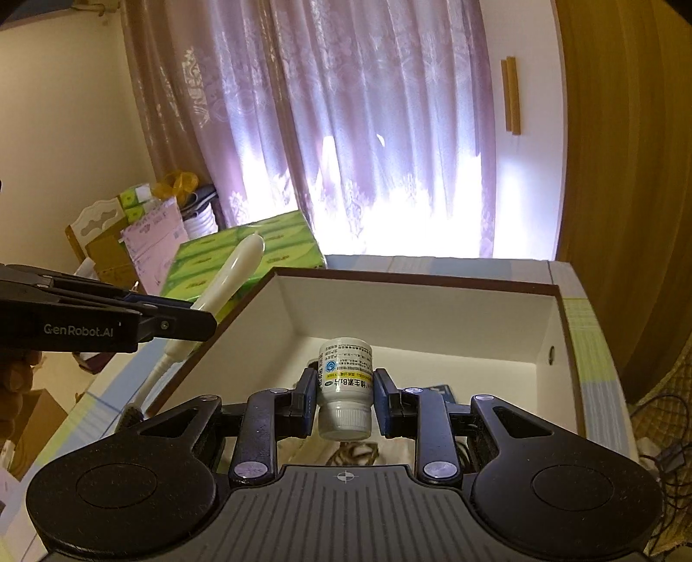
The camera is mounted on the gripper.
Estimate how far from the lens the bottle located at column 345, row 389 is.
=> The depth is 12.4 centimetres.
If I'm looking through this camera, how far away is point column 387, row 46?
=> Looks like 99.5 centimetres.
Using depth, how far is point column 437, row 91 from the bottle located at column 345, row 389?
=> I get 132.4 centimetres.
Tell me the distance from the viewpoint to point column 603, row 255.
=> It's 47.0 centimetres away.
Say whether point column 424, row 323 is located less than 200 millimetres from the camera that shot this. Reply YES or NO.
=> NO
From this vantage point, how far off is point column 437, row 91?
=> It's 105.9 centimetres away.
